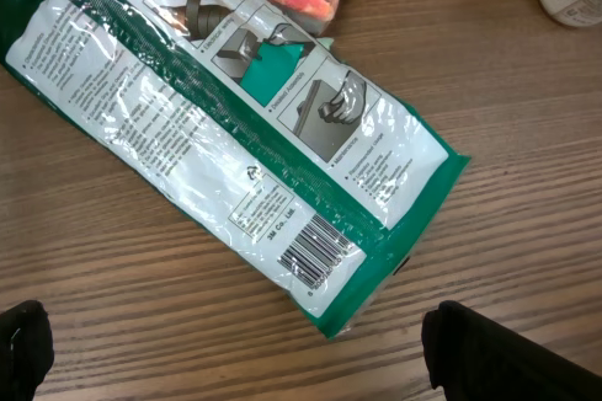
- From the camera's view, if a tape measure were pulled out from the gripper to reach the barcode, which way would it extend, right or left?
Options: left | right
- right
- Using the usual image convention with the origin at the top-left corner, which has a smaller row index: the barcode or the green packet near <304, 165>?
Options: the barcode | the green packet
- the green packet
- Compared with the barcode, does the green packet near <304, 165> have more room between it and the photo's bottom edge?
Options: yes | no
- yes
